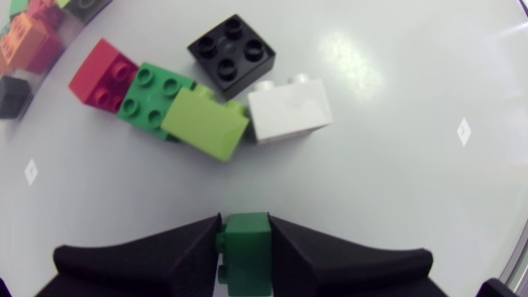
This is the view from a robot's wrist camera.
Find the distance between the table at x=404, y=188 and the dark green brick at x=247, y=264. Tell me briefly.
Answer:
Around 0.105 m.
Find the distance between the red brick at x=103, y=74 and the white brick at x=290, y=110. Tell me briefly.
Answer:
Around 0.089 m.
Find the distance between the black brick at x=230, y=54 and the lime brick at x=207, y=121. Tell me briefly.
Answer:
Around 0.039 m.
Can you tell how far the red brick at x=103, y=74 is from the camera? Tell me briefly.
Answer:
I'd estimate 0.090 m.
